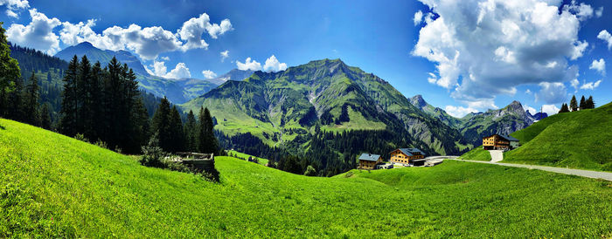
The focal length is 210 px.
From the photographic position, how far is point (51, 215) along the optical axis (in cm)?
736

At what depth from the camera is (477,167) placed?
41531 mm

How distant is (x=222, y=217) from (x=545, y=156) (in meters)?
54.4

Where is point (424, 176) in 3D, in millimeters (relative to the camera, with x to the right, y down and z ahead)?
(25338, 12248, 45781)

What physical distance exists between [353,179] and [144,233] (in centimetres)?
3784

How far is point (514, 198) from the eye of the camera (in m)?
19.6

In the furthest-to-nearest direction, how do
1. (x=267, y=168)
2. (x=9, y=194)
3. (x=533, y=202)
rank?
(x=267, y=168), (x=533, y=202), (x=9, y=194)

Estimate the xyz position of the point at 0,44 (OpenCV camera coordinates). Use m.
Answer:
(-35.09, -8.58, 24.58)

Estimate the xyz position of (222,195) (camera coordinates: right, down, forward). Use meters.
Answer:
(-7.50, 6.87, 19.23)

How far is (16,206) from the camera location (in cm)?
693

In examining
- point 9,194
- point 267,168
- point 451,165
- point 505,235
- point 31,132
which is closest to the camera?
point 9,194

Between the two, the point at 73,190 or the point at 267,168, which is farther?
the point at 267,168

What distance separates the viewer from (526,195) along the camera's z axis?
63.6 ft

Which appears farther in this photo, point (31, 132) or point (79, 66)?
point (79, 66)

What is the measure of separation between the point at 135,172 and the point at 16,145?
6450 millimetres

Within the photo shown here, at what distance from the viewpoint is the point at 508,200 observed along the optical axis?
19.5 m

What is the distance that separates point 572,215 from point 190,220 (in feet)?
75.3

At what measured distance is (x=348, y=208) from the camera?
2100cm

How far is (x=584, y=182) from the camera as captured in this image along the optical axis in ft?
65.0

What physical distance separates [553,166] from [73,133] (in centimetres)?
9158

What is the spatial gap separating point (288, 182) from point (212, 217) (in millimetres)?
16403

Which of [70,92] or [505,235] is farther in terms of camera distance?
[70,92]

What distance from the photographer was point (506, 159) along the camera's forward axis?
48719 millimetres
